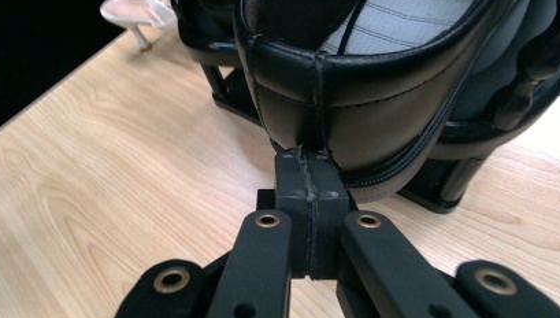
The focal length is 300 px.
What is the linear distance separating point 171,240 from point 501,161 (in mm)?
295

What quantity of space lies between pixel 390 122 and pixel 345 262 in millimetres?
45

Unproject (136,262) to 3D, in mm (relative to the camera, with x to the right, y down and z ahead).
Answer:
(-128, 92, 263)

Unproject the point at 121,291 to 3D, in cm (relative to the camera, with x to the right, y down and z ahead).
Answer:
(-13.6, 11.3, 25.2)

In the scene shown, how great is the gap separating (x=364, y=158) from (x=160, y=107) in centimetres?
31.3

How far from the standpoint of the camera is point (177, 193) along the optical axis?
293mm

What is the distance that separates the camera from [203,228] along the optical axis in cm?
26.8

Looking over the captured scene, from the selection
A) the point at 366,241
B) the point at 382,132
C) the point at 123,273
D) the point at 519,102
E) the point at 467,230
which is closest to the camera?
the point at 366,241

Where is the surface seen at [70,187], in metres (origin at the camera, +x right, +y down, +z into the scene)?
(-0.231, 0.031, 0.322)

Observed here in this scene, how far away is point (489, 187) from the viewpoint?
243 millimetres

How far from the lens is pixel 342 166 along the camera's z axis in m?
0.118

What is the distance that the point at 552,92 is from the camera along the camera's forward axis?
0.147 metres

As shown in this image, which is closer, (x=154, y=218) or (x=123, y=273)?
(x=123, y=273)

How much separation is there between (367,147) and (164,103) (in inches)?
12.61

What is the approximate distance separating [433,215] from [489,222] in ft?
0.129

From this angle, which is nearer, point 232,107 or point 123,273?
point 123,273

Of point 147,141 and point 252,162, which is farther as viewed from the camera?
point 147,141

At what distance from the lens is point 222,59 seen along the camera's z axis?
0.755ft

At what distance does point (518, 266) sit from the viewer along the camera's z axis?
0.211m

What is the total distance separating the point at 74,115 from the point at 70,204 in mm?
139

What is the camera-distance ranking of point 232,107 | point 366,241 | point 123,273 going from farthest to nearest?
1. point 232,107
2. point 123,273
3. point 366,241

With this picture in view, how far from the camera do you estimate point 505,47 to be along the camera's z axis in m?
0.137

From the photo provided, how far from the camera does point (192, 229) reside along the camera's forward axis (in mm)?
270
